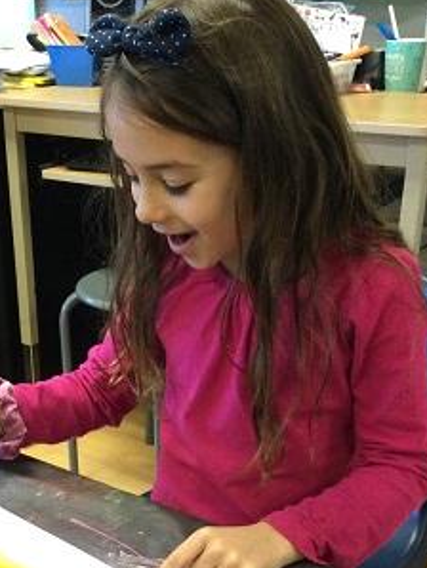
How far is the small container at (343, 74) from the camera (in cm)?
168.0
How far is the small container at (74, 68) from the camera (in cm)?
194.5
